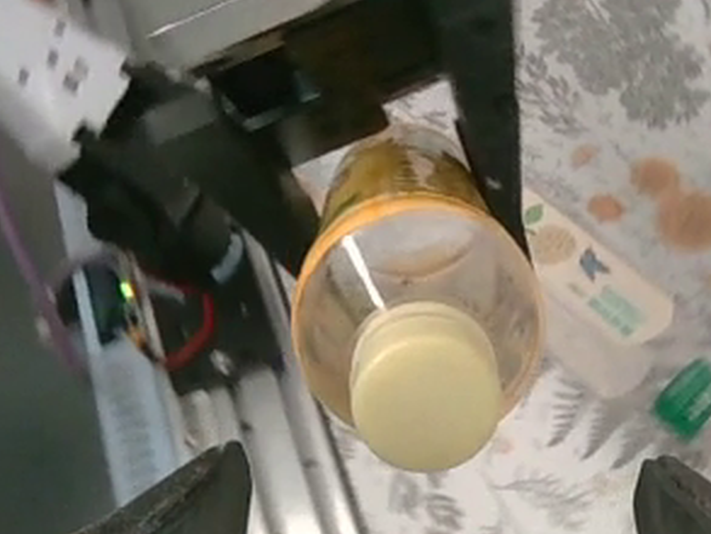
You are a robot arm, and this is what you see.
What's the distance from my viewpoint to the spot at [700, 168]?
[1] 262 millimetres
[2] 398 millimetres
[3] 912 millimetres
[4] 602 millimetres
4

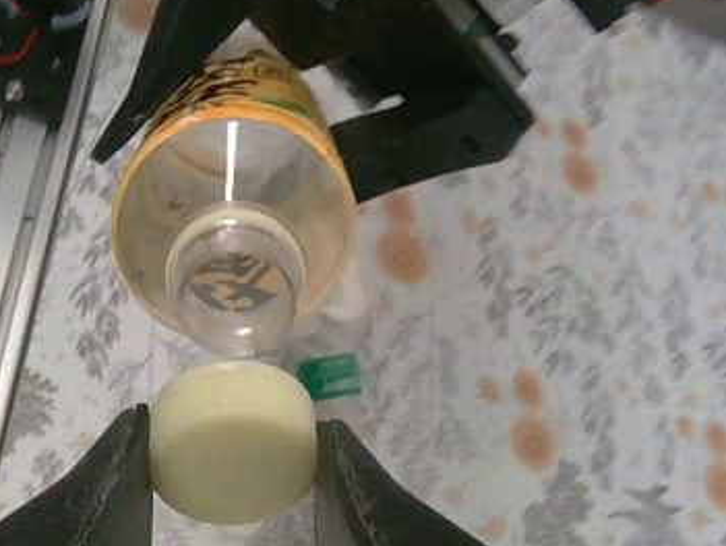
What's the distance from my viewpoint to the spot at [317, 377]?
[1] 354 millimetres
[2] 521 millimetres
2

